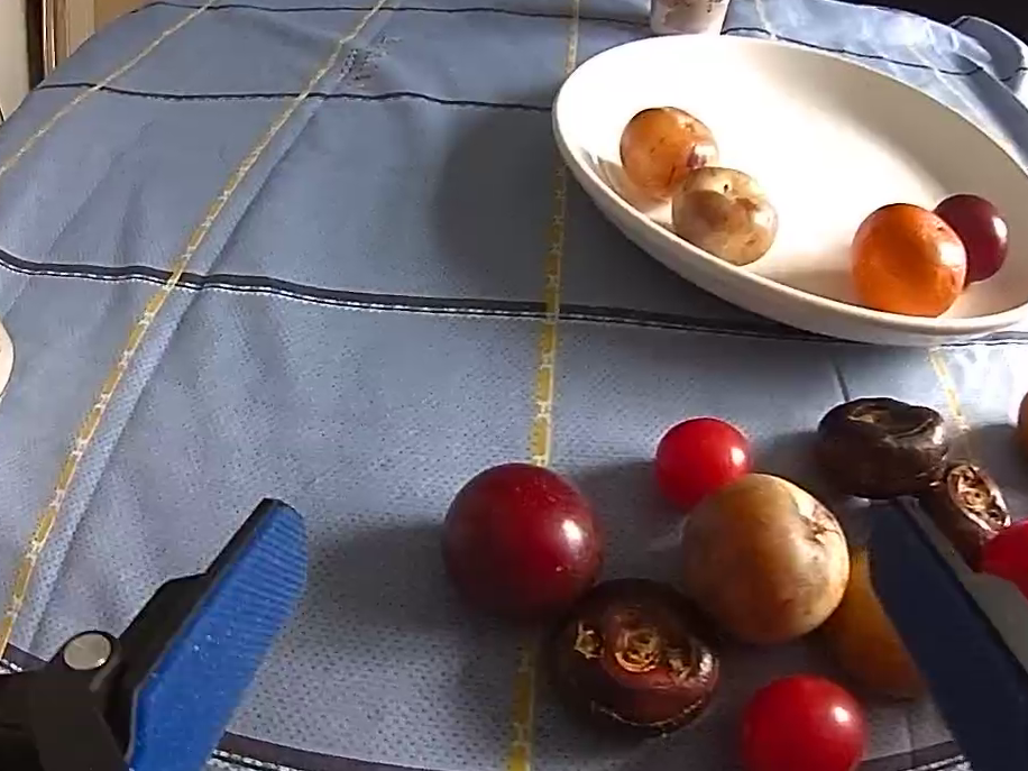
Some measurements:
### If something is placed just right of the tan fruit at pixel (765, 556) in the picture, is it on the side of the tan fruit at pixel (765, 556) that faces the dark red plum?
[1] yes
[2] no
[2] no

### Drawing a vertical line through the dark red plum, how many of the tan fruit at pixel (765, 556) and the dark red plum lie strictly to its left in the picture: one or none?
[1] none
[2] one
[1] none

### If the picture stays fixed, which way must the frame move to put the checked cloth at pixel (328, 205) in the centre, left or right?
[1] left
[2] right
[1] left

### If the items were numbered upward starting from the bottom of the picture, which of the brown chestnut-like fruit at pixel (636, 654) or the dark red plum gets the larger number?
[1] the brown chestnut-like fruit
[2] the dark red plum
[2] the dark red plum

